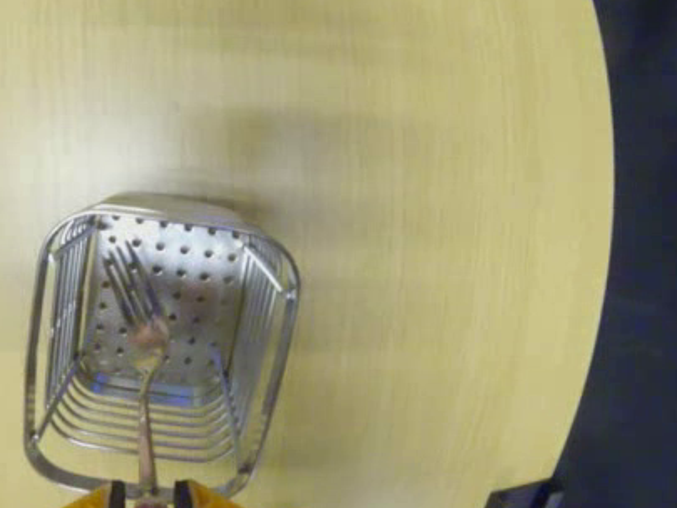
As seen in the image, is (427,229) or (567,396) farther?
(567,396)

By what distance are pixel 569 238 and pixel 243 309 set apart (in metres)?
0.205

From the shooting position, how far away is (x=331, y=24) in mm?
252

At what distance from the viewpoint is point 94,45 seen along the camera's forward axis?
0.220m

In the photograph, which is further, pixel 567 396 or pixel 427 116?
pixel 567 396

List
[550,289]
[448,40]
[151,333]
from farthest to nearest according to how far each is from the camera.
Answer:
[550,289]
[448,40]
[151,333]

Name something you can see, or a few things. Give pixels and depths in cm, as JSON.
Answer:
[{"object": "table", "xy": [253, 81], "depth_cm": 24.6}]

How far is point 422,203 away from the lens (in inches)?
11.02

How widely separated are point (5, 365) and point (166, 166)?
14.3 centimetres

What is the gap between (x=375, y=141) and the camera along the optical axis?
0.268 meters

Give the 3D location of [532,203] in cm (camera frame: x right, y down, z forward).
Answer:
(11.6, -3.3, 30.0)

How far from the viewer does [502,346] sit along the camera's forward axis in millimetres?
309

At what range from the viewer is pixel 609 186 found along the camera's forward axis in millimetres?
317

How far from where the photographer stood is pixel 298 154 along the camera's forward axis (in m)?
0.258

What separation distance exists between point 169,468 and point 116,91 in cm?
22.8

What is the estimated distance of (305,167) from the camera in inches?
10.21

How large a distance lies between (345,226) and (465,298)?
0.085 m

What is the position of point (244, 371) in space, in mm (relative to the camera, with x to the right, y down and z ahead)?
(-42, 64, 247)
